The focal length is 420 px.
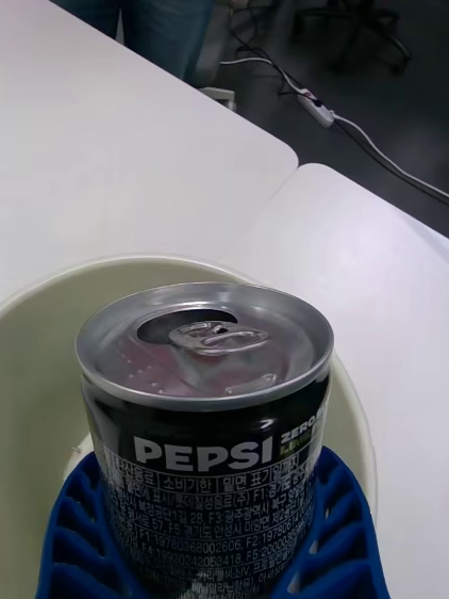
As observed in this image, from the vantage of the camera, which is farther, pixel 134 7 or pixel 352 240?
pixel 134 7

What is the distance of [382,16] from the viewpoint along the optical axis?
2317mm

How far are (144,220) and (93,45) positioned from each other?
0.36 meters

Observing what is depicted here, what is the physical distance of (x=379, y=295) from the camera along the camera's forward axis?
20.81 inches

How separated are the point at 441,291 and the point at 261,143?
0.33 meters

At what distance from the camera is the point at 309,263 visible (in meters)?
0.53

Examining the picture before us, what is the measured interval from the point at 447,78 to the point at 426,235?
2268 millimetres

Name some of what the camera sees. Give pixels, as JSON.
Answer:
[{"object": "can", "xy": [209, 436]}]

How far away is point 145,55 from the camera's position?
3.230 ft

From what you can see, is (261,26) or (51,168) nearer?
(51,168)

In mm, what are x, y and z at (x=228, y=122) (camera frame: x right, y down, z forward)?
(5, -267, 636)

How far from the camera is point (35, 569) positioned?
240 mm

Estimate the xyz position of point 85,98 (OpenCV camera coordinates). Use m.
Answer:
(-0.202, -0.291, 0.606)

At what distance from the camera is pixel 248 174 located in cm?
59.1

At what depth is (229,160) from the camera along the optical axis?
0.60 m

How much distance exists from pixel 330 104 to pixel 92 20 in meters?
1.46

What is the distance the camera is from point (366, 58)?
90.76 inches

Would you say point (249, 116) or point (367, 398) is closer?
point (367, 398)
